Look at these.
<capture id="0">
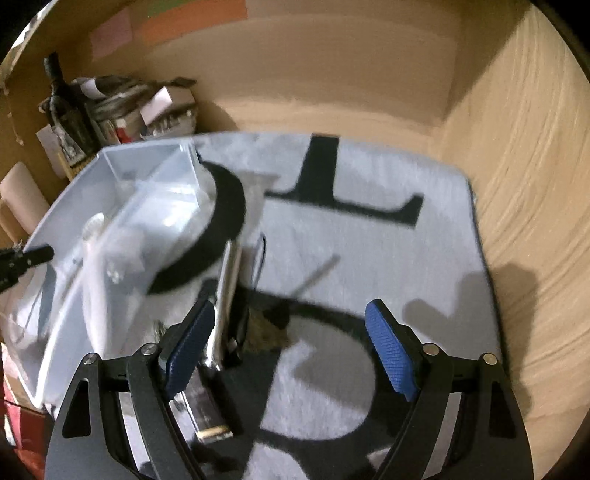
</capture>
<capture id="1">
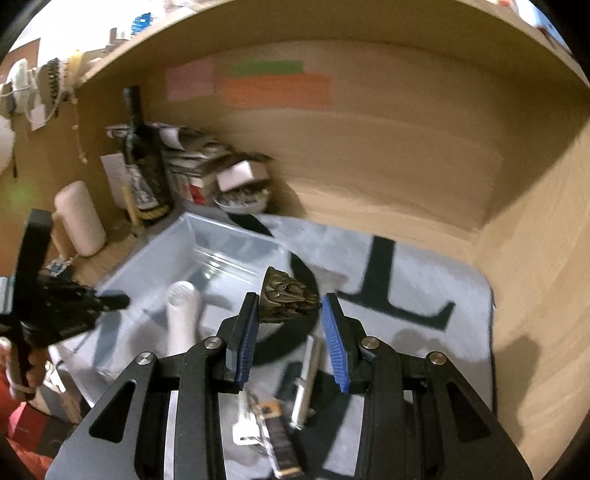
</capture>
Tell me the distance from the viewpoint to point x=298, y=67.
I'd say 294 mm.
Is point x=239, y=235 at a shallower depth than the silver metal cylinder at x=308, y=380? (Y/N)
N.
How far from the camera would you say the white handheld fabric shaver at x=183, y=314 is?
Close to 222 mm.
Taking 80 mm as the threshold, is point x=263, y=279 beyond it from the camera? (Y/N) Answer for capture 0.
Y.
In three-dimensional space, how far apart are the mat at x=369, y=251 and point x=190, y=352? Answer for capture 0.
approx 161 mm
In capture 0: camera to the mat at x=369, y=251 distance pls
About 190 mm from the camera.
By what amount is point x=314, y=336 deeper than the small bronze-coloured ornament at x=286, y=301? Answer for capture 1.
Just about 122 mm.
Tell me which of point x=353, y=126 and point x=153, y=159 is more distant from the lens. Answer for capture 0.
It's point x=353, y=126.
